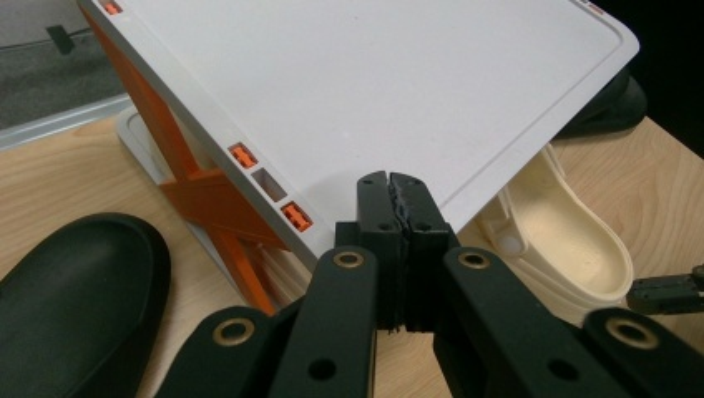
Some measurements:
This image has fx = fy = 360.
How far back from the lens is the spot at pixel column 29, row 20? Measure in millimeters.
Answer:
1278 millimeters
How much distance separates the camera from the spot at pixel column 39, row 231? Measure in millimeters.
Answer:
251 millimeters
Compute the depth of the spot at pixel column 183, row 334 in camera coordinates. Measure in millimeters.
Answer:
236 millimeters
